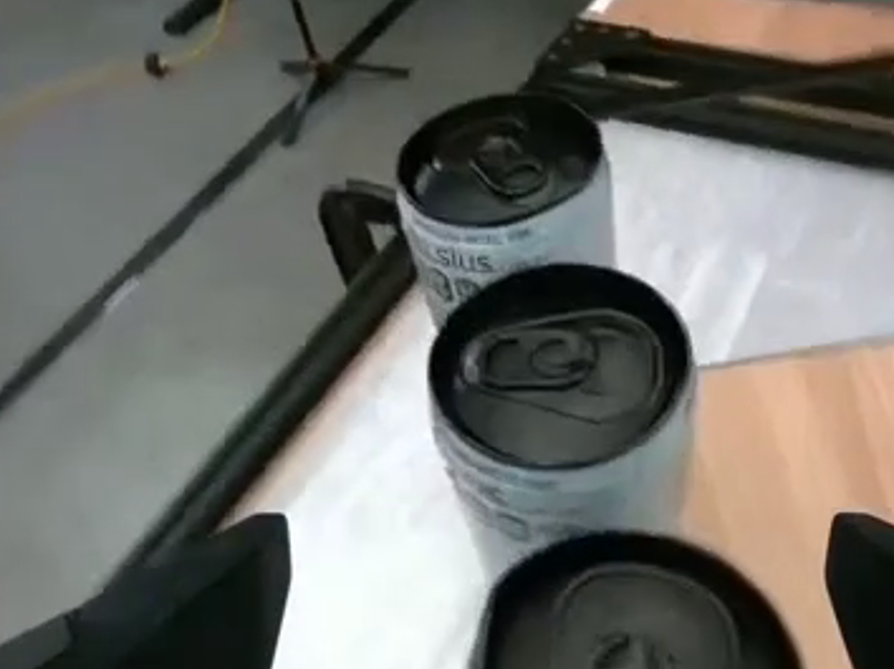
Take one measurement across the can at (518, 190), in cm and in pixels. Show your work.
Actual size ≈ 5.4 cm
Edge pixels: (402, 228), (606, 162)
Size in pixels = sqrt((606 - 402)^2 + (228 - 162)^2) = 214 px
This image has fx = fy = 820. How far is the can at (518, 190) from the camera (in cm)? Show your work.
Distance = focal length * actual size / size in pixels = 820 * 5.4 / 214 = 20.7 cm
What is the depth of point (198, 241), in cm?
187.6
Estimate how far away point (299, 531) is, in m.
0.389
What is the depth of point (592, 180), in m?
0.202
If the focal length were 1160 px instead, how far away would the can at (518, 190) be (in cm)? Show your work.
Distance = focal length * actual size / size in pixels = 1160 * 5.4 / 214 = 29.3 cm
